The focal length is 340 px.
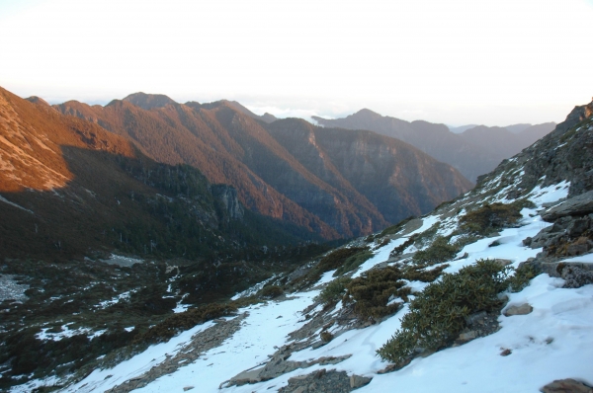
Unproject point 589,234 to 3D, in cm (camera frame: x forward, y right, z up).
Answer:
(823, 701, -91)

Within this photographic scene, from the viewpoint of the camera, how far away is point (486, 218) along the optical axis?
18.1 metres

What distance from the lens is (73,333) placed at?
32.3 meters

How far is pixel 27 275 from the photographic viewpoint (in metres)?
71.6

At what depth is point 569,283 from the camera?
22.5 feet

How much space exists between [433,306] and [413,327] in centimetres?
69

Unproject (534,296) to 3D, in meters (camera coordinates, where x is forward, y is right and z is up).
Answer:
(7.01, 4.85, -2.05)

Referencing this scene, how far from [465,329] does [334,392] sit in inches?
118

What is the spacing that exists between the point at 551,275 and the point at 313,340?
740cm

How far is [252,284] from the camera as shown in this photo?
51.7m

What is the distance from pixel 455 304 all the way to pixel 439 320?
0.55 meters

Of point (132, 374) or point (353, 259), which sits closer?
point (132, 374)

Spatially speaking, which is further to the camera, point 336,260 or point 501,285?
point 336,260

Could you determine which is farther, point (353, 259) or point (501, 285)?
point (353, 259)

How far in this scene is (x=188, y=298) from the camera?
51.2 meters

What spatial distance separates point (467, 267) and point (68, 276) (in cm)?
8685

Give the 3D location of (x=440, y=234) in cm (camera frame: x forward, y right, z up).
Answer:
(2333, 976, -258)

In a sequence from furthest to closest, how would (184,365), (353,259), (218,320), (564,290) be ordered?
(353,259)
(218,320)
(184,365)
(564,290)

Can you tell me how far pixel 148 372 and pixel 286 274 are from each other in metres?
31.0

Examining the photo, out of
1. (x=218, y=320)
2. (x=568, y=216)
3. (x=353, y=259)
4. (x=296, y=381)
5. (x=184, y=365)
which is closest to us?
(x=296, y=381)

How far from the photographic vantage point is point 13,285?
64375 mm

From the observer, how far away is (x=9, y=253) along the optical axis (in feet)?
259

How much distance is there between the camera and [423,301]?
326 inches
